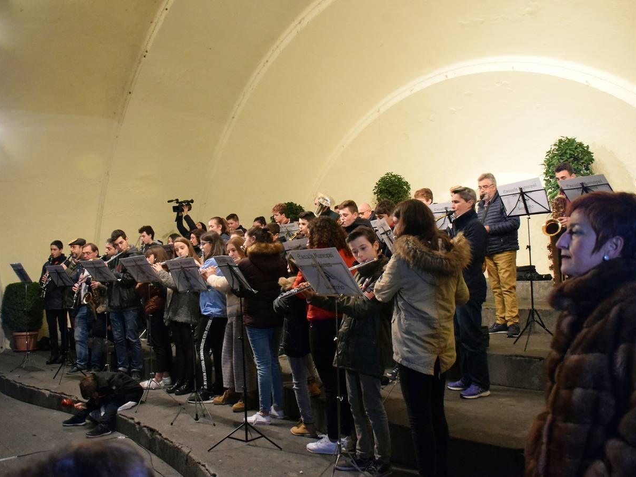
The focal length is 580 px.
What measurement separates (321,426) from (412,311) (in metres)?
2.04

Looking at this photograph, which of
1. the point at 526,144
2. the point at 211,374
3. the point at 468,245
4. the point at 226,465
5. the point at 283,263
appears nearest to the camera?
the point at 468,245

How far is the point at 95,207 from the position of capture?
39.8 feet

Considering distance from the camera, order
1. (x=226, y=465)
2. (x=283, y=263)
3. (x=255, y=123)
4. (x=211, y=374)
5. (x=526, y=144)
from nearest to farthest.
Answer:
(x=226, y=465)
(x=283, y=263)
(x=211, y=374)
(x=526, y=144)
(x=255, y=123)

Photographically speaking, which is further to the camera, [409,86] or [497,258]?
[409,86]

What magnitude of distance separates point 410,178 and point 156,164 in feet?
17.6

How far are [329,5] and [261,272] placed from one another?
731 centimetres

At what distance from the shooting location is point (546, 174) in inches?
352

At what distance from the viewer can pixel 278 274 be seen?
5.34 metres

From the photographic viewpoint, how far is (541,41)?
30.4 feet

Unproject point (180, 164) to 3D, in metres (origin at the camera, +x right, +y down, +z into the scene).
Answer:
(-2.99, -1.63, 12.65)

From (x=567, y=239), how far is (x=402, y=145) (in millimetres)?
9810

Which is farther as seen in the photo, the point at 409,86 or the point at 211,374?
the point at 409,86

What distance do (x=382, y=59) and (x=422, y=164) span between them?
2173mm

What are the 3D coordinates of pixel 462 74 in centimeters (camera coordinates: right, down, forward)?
(261, -296, 1042)

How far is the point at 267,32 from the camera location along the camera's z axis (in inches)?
451

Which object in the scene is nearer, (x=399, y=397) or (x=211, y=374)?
(x=399, y=397)

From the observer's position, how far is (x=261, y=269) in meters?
5.27

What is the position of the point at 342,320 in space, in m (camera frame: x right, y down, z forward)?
(0.18, 0.61, 4.28)

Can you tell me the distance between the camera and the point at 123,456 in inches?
44.6

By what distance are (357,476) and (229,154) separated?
992 cm

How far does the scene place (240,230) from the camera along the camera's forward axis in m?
8.61

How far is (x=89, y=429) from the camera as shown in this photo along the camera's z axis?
6.21 meters
